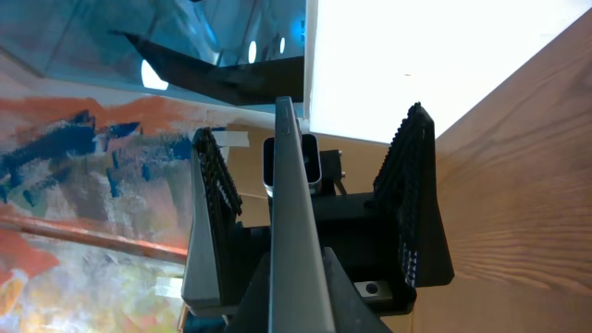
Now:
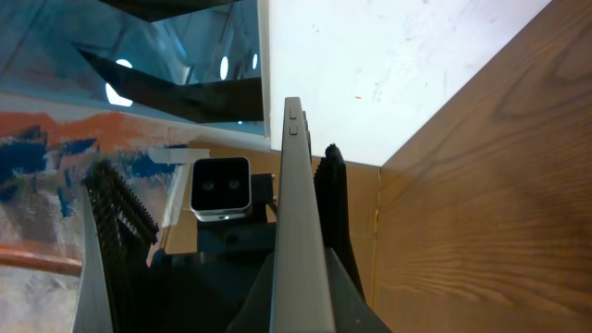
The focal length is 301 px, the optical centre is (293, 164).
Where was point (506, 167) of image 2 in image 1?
[588, 145]
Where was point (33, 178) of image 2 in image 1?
[85, 160]
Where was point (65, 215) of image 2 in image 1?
[114, 195]
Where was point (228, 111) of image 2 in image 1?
[266, 93]
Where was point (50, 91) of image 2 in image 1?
[95, 76]
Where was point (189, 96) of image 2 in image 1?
[226, 79]
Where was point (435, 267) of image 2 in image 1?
[491, 253]
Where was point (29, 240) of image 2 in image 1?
[83, 217]
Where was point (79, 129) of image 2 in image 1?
[123, 113]
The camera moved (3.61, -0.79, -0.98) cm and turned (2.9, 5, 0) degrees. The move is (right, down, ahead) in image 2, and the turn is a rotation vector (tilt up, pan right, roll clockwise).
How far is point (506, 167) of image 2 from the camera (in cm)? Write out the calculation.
Same point in image 1: (588, 145)
Lens distortion: small
With the camera's turn undone = (588, 145) rotated by (-2.9, -5, 0) degrees = (540, 161)
Parallax in x = 540 - 506 = 34 px
Pixels from centre = 540 - 293 = 247 px
Depth = (focal length * move right - pixels from centre * move ahead) / parallax = (301 * 3.61 - 247 * (-0.98)) / 34 = (1086.61 - (-242.06)) / 34 = 1328.67 / 34 = 39.1 cm
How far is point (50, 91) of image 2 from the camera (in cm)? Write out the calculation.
Same point in image 1: (95, 76)
Lens distortion: small
With the camera's turn undone = (95, 76) rotated by (-2.9, -5, 0) degrees = (58, 87)
Parallax in x = 58 - 50 = 8 px, too small to triangulate
Depth: about 91.8 cm
